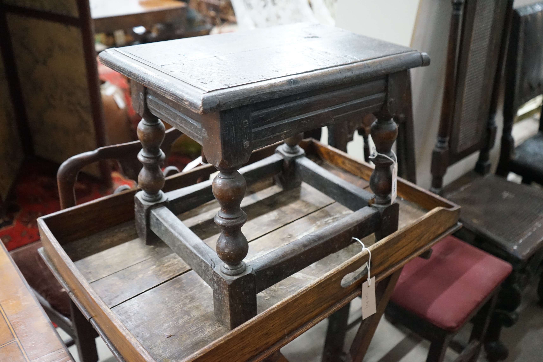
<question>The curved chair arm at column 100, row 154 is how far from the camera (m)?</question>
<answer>1.346 meters</answer>
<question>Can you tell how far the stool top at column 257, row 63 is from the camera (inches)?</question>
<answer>42.8 inches</answer>
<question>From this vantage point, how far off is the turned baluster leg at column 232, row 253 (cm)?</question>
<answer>105.5 centimeters</answer>
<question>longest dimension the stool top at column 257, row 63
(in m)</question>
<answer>0.487 meters</answer>
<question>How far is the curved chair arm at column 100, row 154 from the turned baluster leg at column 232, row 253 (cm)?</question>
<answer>42.1 centimeters</answer>
